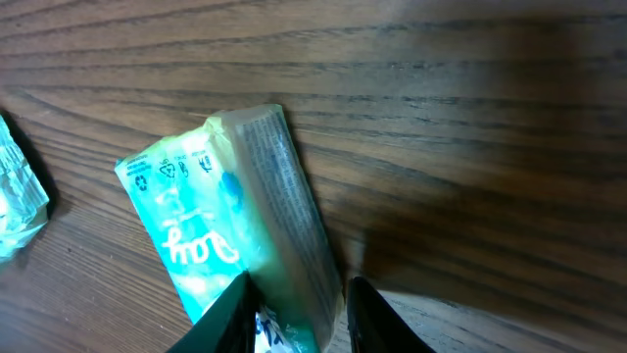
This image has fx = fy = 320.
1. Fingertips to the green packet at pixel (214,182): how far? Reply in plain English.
Distance from the fingertips to the green packet at pixel (214,182): 1.7 inches.
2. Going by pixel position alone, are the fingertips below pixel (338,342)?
No.
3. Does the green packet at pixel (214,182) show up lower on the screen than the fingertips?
No.
